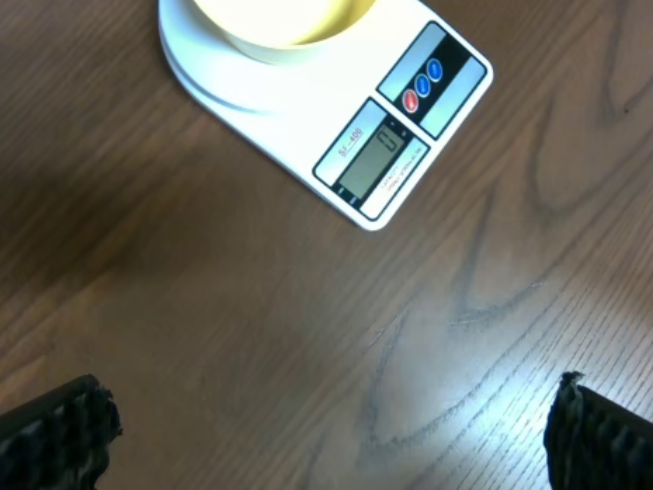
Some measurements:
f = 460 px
Q: In 3D, how far are the fingertips from the scale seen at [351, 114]? Roughly is fine.
A: 25 centimeters
